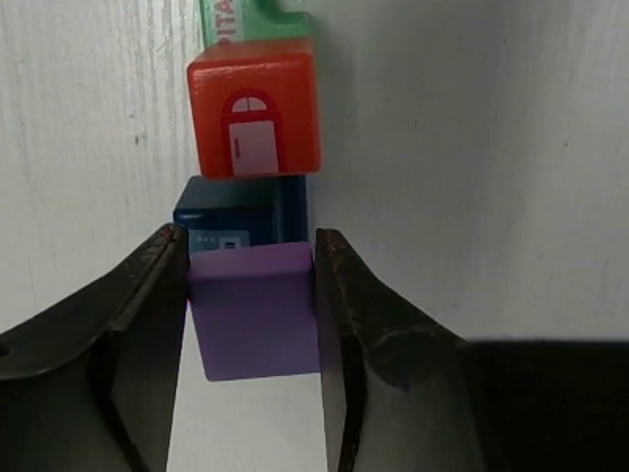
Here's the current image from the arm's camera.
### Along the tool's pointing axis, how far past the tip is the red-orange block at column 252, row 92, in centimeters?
Roughly 2.5 centimeters.

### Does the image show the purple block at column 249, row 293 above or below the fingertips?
The purple block at column 249, row 293 appears below the fingertips in the image.

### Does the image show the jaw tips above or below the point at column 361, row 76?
The jaw tips appear below the point at column 361, row 76 in the image.

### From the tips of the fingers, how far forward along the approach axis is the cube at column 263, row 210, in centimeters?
Close to 2.0 centimeters.

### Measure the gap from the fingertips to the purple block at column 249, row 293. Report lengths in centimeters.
About 1.3 centimeters.

